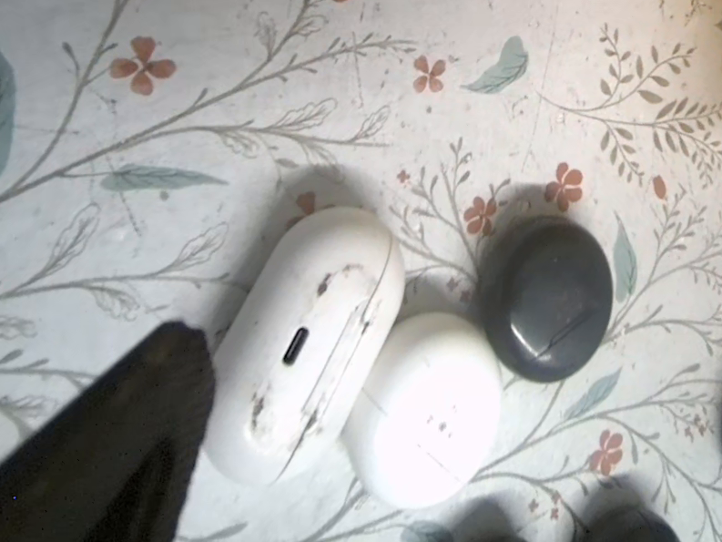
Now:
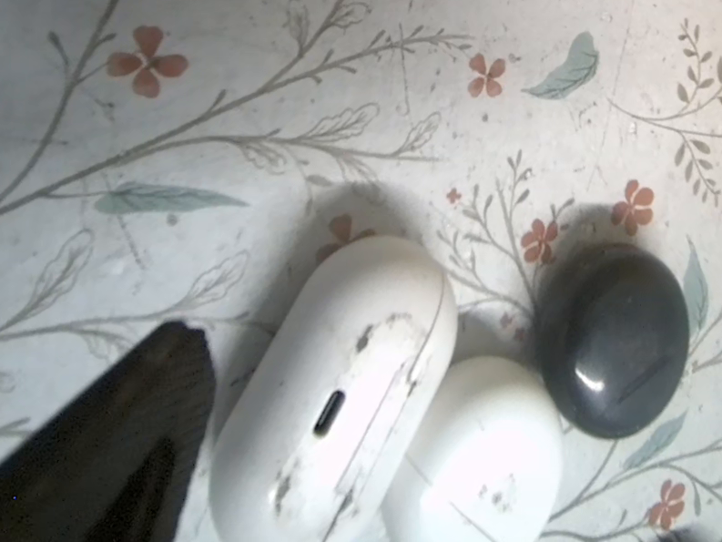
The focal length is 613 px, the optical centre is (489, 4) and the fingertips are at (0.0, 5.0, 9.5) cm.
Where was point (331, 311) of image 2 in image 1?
[296, 263]
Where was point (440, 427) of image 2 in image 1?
[392, 366]
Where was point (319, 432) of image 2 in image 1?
[287, 361]
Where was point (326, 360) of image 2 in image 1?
[292, 302]
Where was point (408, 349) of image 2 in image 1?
[361, 294]
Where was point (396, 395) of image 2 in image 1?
[352, 333]
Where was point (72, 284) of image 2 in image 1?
[82, 248]
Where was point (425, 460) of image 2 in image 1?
[380, 393]
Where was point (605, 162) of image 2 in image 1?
[537, 147]
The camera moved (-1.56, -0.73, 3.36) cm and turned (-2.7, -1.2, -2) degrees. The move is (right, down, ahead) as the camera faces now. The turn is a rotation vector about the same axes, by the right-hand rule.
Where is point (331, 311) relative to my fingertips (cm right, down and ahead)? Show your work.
In image 1: (296, 263)
Lens distortion: small
Corrected for the turn = (296, 263) rotated by (2.7, 1.2, 2) degrees = (305, 222)
Disparity in y = 222 - 311 = -89 px
Pixels from centre = 222 - 4 = 218 px
Depth = (focal length · move down - pixels from centre · move ahead) / disparity = (613 · (-0.73) - 218 · 3.36) / (-89) = (-447.49 - 732.48) / (-89) = -1179.97 / (-89) = 13.3 cm
Right of the camera ≈ -3.4 cm
Down from the camera ≈ 6.2 cm
From the fingertips = (right, down, depth) - fingertips = (-3.4, 6.2, 13.3) - (0.0, 5.0, 9.5) = (-3.4, 1.2, 3.8) cm
If I closed now, would that point be between the fingertips? no
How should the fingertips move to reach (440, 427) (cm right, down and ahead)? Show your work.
In image 1: (392, 366)
Lens distortion: small
Corrected for the turn = (392, 366) rotated by (2.7, 1.2, 2) degrees = (396, 324)
Disparity in y = 324 - 427 = -103 px
Pixels from centre = 324 - 4 = 320 px
Depth = (focal length · move down - pixels from centre · move ahead) / disparity = (613 · (-0.73) - 320 · 3.36) / (-103) = (-447.49 - 1075.2) / (-103) = -1522.69 / (-103) = 14.8 cm
Right of the camera ≈ -1.2 cm
Down from the camera ≈ 9.5 cm
From the fingertips = (right, down, depth) - fingertips = (-1.2, 9.5, 14.8) - (0.0, 5.0, 9.5) = (-1.2, 4.5, 5.3) cm
If I closed now, would that point be between the fingertips? no
